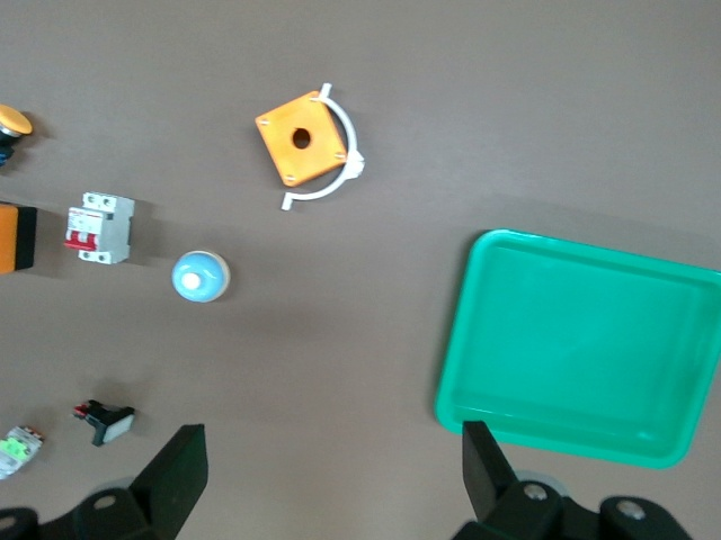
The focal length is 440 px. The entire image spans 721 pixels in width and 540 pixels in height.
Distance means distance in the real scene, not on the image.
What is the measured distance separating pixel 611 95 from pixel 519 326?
0.30 meters

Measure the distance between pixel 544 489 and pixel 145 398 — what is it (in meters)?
0.58

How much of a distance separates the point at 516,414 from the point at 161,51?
0.62 meters

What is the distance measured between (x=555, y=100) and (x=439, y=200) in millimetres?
179

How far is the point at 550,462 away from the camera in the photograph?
582mm

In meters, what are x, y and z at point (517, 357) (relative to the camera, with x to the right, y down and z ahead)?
(0.198, 0.110, 0.557)

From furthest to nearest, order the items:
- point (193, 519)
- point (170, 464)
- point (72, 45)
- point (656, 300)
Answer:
point (193, 519) → point (656, 300) → point (72, 45) → point (170, 464)

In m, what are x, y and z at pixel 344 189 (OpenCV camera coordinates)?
(-0.023, -0.100, 0.528)

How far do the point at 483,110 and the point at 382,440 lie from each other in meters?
0.44

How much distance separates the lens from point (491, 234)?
0.52 metres

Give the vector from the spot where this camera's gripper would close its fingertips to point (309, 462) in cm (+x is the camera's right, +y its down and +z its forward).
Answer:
(-6.1, 19.7, 41.8)

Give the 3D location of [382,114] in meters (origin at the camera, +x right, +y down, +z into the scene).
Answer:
(0.023, -0.187, 0.514)

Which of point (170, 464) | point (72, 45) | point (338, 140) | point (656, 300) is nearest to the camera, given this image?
point (170, 464)

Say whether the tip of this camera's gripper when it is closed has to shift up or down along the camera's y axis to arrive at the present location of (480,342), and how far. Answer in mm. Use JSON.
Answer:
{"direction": "down", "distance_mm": 31}

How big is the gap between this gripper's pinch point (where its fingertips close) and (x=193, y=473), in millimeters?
51

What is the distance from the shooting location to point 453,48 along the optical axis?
50.3 cm

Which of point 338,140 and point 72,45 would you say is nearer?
point 338,140

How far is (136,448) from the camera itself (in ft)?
1.90

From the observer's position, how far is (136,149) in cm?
52.0

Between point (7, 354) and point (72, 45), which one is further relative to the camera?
point (7, 354)

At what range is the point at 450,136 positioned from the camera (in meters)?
0.52

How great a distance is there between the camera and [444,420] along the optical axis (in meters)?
0.54

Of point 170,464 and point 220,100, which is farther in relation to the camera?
point 220,100

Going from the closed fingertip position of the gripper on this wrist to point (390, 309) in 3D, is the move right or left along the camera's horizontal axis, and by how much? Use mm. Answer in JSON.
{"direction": "right", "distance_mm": 45}

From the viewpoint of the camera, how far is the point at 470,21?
1.636 ft

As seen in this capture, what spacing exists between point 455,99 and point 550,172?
14.5 centimetres

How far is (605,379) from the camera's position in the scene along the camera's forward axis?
0.56 metres
